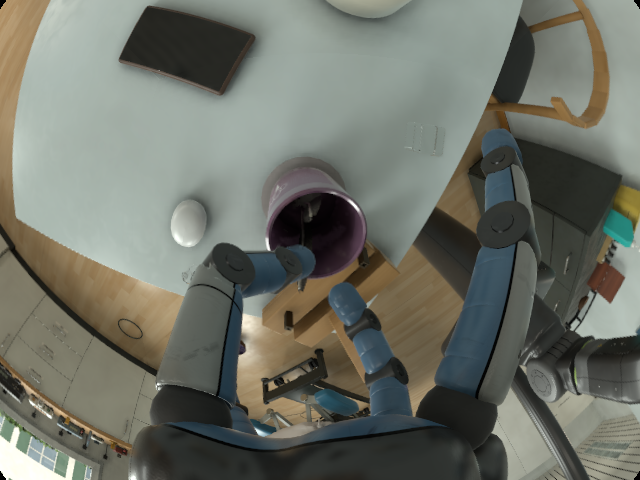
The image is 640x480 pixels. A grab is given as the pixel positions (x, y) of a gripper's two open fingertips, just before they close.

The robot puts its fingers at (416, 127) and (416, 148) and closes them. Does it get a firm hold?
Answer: No

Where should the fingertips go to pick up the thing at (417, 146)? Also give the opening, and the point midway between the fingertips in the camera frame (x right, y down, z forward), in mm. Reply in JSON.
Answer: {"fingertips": [[413, 110], [418, 164]], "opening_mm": 71, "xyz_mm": [119, -126, 259]}

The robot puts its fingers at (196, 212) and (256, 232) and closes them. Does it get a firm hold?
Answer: No

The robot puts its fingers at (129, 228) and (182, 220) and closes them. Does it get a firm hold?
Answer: No

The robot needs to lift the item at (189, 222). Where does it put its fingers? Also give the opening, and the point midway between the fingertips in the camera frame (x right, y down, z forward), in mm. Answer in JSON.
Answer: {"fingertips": [[168, 213], [214, 227]], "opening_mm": 64, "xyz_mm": [-158, -24, 263]}

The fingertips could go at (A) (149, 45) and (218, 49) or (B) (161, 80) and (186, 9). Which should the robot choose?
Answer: B

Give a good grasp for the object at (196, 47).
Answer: [[164, 81], [202, 13]]

